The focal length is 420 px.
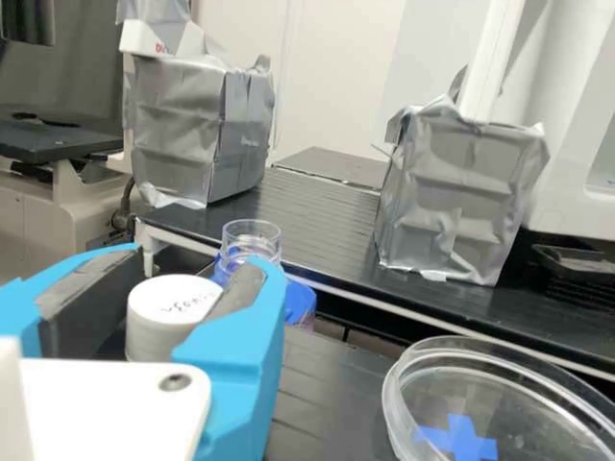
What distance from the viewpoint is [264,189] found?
452mm

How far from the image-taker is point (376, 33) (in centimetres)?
105.7

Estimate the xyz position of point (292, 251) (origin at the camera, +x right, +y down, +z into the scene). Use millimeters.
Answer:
(-14, 16, 310)

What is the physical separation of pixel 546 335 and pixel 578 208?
0.399ft

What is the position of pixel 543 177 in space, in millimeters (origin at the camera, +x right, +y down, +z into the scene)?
(170, -39, 310)

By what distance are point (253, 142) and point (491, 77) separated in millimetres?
216

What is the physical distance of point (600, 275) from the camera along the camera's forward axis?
0.295 metres

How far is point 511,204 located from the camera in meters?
0.290

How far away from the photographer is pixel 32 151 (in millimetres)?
350

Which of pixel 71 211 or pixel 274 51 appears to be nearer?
pixel 71 211

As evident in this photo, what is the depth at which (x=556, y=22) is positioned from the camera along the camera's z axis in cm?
31.1

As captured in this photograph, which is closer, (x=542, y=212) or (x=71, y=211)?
(x=542, y=212)

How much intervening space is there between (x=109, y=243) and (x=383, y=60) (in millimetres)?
860

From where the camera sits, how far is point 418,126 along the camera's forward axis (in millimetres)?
279

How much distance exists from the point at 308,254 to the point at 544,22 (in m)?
0.253

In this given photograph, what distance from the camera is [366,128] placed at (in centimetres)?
112.6

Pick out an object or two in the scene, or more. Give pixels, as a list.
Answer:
- clear round vessel (252,237)

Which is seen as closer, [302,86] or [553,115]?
[553,115]
